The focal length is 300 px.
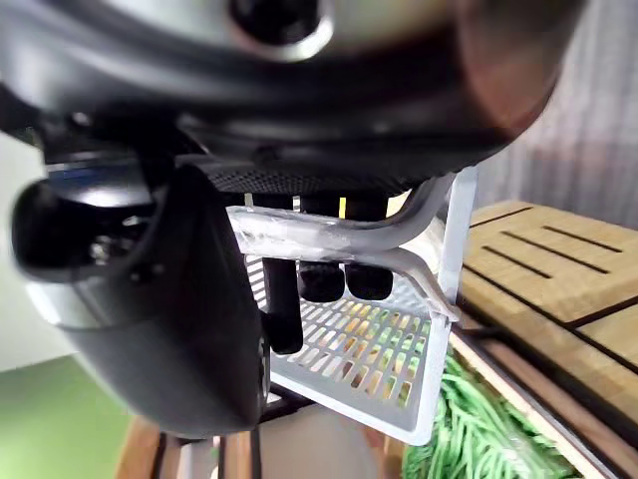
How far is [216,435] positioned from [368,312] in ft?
1.00

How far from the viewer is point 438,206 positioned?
0.09m

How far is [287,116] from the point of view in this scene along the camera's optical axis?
46mm

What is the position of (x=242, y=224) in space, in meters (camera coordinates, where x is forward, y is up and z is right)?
(0.090, 0.006, -0.025)

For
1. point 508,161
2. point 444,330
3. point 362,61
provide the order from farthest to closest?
point 508,161, point 444,330, point 362,61

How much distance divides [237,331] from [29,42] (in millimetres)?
54

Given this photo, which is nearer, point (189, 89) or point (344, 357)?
point (189, 89)

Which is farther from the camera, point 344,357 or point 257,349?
point 344,357

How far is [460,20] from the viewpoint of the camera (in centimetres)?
3.8

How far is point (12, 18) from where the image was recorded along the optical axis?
0.04 metres

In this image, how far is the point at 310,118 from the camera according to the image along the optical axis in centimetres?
4.6

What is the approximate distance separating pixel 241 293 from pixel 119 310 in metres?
0.02

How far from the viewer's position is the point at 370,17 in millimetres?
37

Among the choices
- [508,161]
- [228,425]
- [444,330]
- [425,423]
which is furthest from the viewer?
[508,161]

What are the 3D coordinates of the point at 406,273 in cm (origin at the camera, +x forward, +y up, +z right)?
(10.8, -1.1, 2.9)

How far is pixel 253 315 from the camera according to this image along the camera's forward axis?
0.07m

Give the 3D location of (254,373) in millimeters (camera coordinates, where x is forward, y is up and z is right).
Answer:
(72, -31, -17)

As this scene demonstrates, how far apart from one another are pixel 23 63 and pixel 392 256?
91 millimetres

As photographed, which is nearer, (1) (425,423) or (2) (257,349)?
(2) (257,349)

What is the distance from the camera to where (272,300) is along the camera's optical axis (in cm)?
10.7

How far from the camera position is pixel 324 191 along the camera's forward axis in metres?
0.07

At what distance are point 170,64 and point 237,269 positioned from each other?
0.04m
